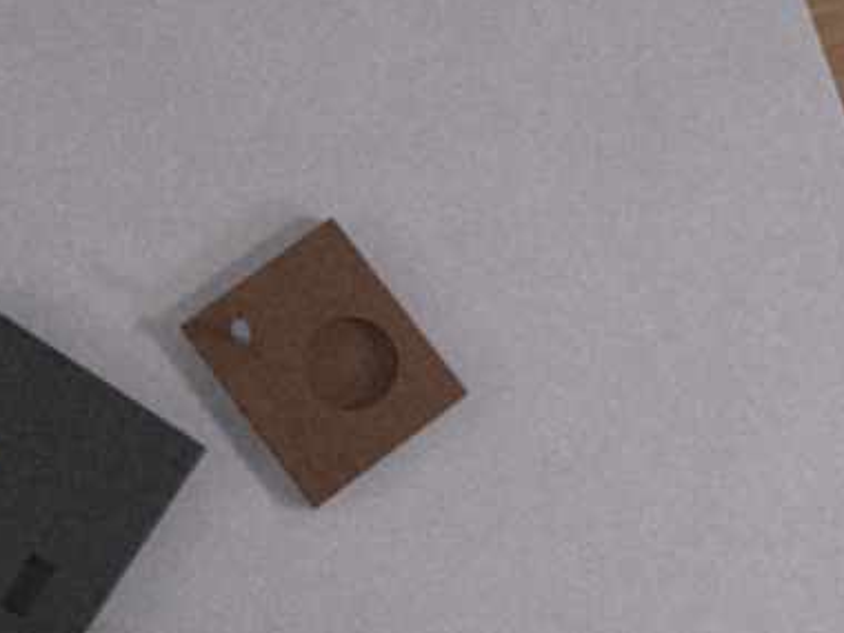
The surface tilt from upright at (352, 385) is 90°.
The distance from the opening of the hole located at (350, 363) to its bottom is 0.2 in.
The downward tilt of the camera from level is 77°.
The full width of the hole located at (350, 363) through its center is 1.1 in.
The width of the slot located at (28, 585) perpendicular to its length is 0.3 in.
